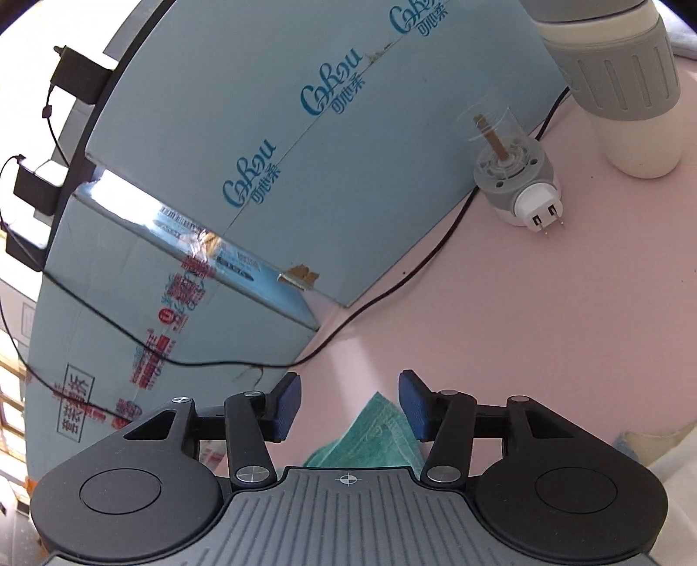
For this image, is the spot at column 159, row 128 less than 8 cm away from the camera? True or false?
false
For this image, is the spot at column 87, row 294 less than 10 cm away from the camera? True or false?
false
For this image, is the spot at column 511, row 264 less than 50 cm away from the camera? True or false?
true
For this image, is the spot at column 479, row 381 less than 40 cm away from the camera? True or false?
true
For this image, is the spot at column 95, row 240 less than 10 cm away from the camera? True or false?
false
For this image, is the spot at column 583, row 227 less than 10 cm away from the camera? True or false?
false
